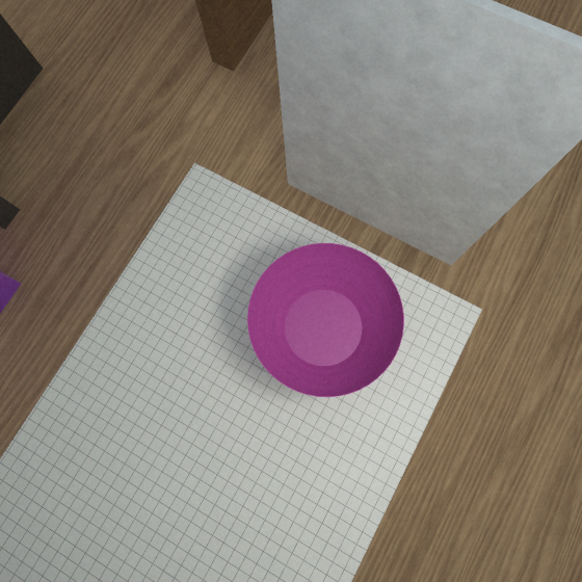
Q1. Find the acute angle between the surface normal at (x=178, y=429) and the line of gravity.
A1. About 0°

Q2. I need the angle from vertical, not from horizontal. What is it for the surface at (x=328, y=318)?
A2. About 90°

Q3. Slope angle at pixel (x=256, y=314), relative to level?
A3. About 67°

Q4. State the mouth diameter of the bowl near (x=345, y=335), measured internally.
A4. About 9.8 inches

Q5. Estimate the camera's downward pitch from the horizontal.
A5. About 76°

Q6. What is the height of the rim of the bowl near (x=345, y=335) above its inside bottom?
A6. About 3.9 inches

